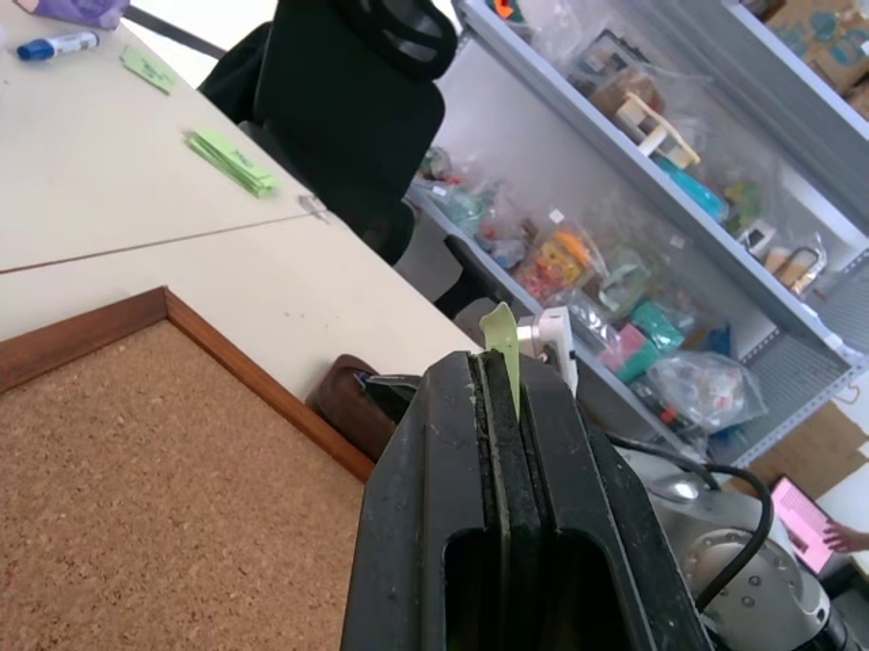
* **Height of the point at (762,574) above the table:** 131 millimetres
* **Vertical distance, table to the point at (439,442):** 153 millimetres
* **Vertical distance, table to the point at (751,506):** 147 millimetres
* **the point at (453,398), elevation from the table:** 155 millimetres
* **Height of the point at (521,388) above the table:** 161 millimetres
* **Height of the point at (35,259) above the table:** 0 millimetres
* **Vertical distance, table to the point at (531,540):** 156 millimetres
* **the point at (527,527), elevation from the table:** 157 millimetres
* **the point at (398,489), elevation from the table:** 148 millimetres
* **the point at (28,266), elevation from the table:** 0 millimetres
